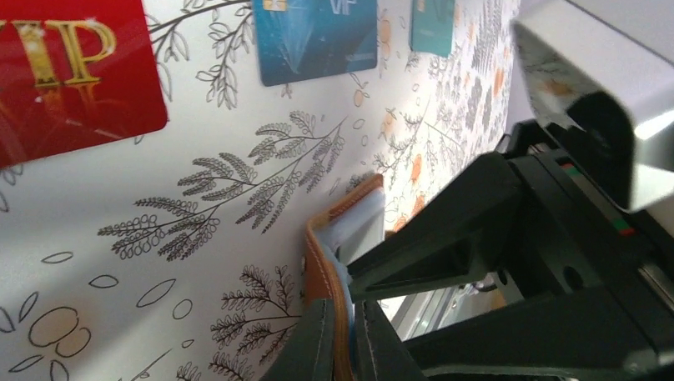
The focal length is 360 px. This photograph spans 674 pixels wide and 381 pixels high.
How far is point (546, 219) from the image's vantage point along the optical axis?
0.114 meters

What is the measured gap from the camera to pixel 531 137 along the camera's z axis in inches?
5.52

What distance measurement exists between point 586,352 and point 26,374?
12.6 cm

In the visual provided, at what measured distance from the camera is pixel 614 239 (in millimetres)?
101

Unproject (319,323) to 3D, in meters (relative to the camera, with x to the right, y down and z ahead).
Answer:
(-0.004, 0.028, 0.075)

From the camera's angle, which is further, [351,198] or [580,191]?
[351,198]

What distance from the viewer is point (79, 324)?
0.080 meters

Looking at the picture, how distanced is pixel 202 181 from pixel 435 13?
0.207 metres

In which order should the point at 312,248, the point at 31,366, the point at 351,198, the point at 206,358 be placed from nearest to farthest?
the point at 31,366 < the point at 206,358 < the point at 312,248 < the point at 351,198

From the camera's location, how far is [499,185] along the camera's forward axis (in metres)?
0.121

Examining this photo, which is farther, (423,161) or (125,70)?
(423,161)

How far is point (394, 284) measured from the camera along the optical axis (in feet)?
0.478

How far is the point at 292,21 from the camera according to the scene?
0.123 metres

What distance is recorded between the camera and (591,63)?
0.069 metres

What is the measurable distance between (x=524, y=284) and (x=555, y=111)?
7.5 cm

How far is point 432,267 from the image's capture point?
15.2cm

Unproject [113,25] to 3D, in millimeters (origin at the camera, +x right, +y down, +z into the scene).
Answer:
(-47, -35, 76)

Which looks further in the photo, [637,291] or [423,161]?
[423,161]

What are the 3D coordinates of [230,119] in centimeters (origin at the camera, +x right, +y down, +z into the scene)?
(-3.2, -2.1, 10.8)

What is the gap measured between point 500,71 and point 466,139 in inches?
7.52

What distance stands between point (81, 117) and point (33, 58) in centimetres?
1.2

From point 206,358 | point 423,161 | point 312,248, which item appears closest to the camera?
point 206,358

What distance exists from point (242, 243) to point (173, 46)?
6.3cm
